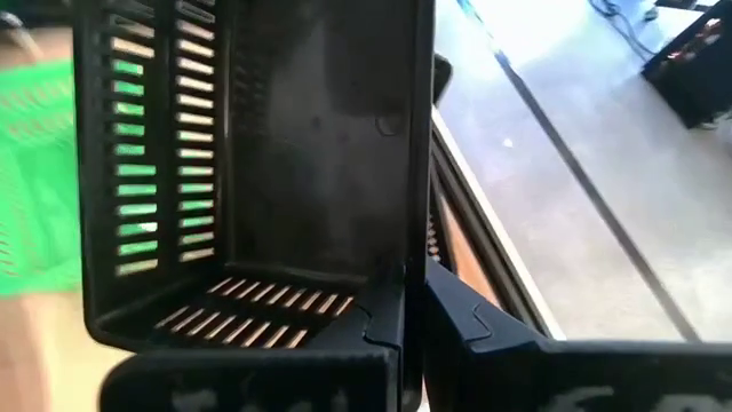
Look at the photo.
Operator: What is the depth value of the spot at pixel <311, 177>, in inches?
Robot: Roughly 6.9 in from the viewpoint.
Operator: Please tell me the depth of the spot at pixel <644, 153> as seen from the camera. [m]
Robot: Roughly 1.997 m from the viewpoint.
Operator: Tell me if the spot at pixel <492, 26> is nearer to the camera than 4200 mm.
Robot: Yes
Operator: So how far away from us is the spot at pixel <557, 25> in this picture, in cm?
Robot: Looks like 231.8 cm.
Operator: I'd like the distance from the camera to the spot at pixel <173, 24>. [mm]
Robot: 164 mm or so.
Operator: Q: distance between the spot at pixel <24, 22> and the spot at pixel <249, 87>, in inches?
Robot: That's roughly 11.4 in.
